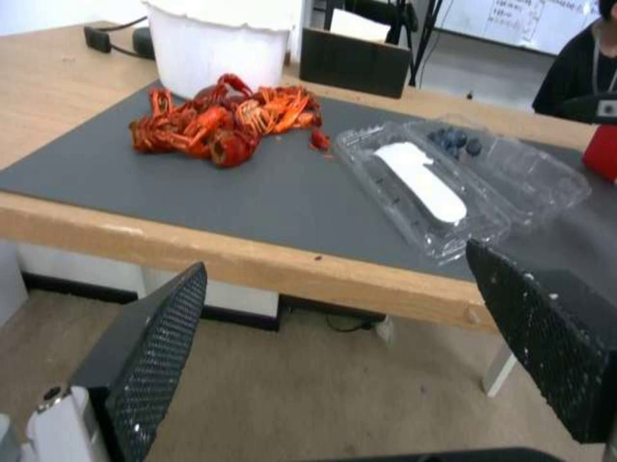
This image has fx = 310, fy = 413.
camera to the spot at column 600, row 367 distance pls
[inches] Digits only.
2.6
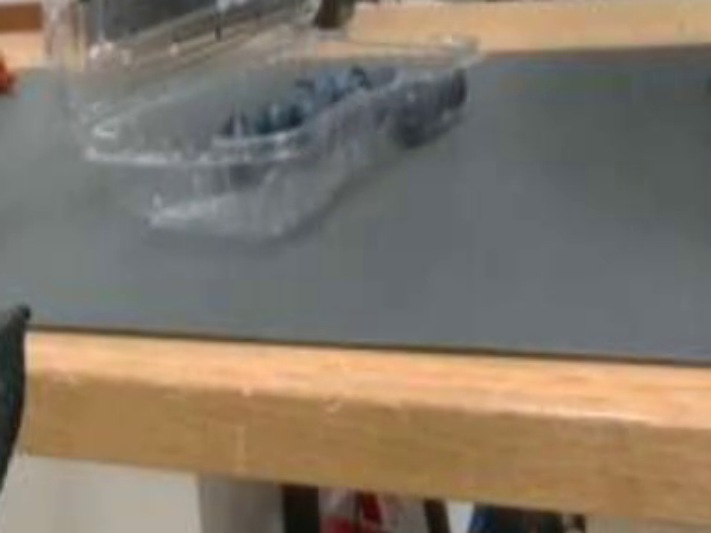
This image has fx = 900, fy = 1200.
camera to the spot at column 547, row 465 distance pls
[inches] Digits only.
8.8
